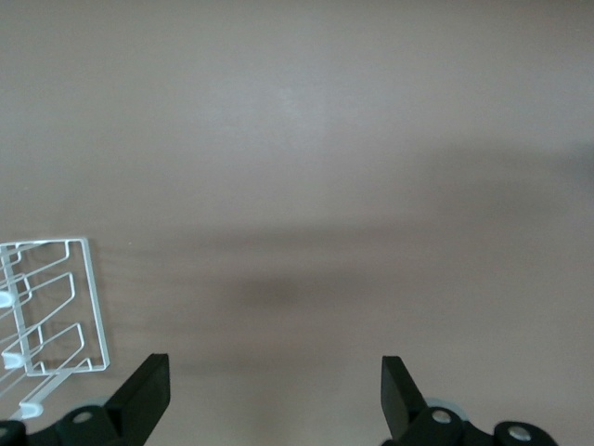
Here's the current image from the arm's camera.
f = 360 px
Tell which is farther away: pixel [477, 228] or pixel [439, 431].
pixel [477, 228]

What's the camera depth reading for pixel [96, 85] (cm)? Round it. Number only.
53

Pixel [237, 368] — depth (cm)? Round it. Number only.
62

